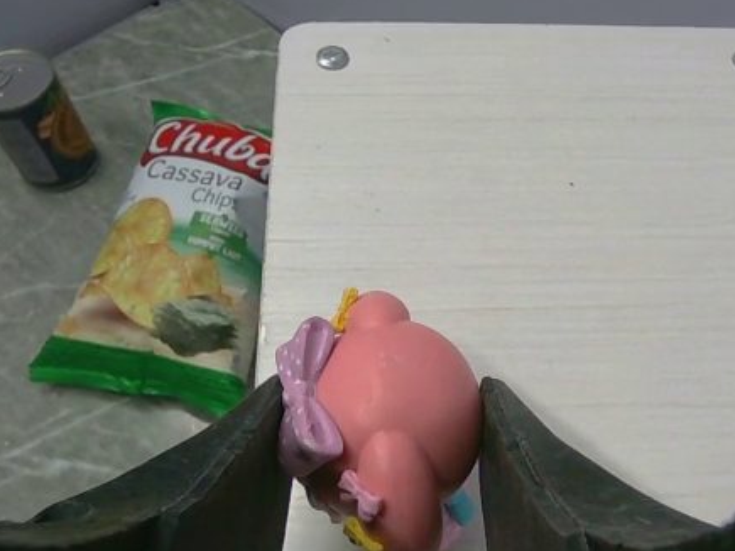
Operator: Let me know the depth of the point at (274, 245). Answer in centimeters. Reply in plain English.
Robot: The point at (274, 245) lies at roughly 20.8 cm from the camera.
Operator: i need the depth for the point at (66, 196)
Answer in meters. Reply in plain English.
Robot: The point at (66, 196) sits 0.658 m from the camera.
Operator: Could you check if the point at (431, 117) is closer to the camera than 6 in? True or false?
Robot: False
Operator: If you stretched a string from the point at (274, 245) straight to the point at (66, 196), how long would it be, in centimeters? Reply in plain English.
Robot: The real-world distance between the point at (274, 245) and the point at (66, 196) is approximately 52.3 cm.
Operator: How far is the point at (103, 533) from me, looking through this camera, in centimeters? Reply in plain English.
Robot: Relative to the camera, the point at (103, 533) sits at a depth of 6.1 cm.
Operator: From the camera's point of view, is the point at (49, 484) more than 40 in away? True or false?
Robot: False
